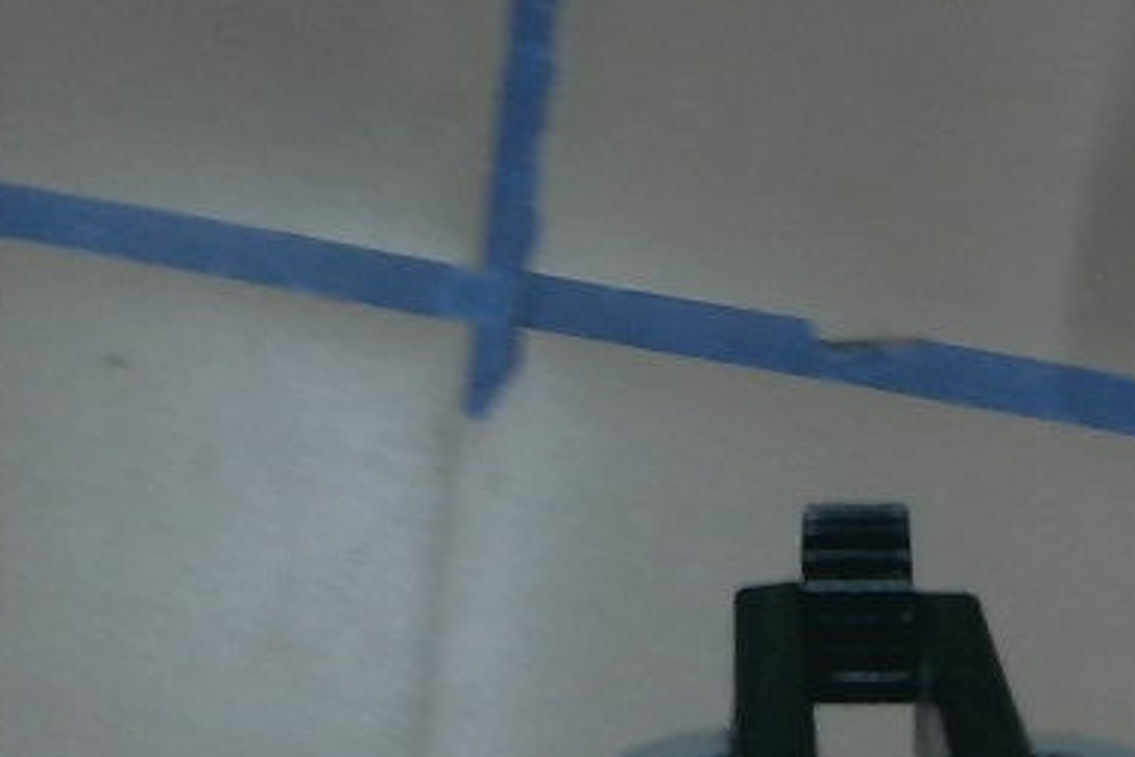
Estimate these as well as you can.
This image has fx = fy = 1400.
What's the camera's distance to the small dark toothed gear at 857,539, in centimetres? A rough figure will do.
16 cm
